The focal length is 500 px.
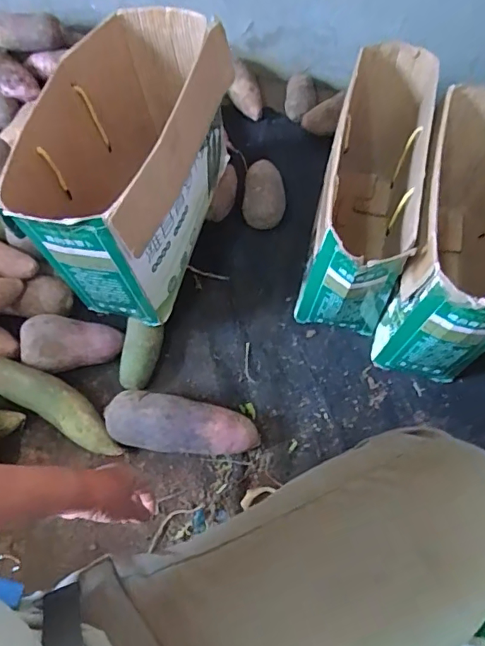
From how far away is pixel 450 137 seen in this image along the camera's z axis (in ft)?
2.644

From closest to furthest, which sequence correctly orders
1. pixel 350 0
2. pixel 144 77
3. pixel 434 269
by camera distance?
1. pixel 434 269
2. pixel 144 77
3. pixel 350 0

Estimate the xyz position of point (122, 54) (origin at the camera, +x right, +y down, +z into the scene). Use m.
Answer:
(-0.173, -0.388, 0.725)

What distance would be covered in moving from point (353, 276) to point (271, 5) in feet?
2.056

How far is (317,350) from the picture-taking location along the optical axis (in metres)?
0.828

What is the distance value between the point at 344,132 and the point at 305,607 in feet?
2.082

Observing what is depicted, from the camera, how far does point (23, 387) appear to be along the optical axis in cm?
72.2

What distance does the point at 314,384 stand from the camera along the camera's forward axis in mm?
805

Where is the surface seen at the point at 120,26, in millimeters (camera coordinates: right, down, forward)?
(-163, -399, 675)

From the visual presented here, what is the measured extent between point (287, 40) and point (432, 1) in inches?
10.65

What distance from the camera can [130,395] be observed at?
718mm

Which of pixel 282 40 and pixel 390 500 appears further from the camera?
pixel 282 40

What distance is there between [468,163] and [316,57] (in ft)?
1.307

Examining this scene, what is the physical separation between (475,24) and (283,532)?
0.950 meters

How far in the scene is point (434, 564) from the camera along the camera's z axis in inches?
12.68

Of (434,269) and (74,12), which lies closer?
(434,269)

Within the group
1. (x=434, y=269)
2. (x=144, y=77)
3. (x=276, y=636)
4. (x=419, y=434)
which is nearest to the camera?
(x=276, y=636)

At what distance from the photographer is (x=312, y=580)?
326mm

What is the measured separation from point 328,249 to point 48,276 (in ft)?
1.489

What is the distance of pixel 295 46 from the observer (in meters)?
1.005

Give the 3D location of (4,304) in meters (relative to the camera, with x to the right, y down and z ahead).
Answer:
(-0.359, -0.028, 0.757)

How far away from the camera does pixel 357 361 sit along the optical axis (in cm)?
81.9

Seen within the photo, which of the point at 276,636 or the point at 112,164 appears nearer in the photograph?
the point at 276,636
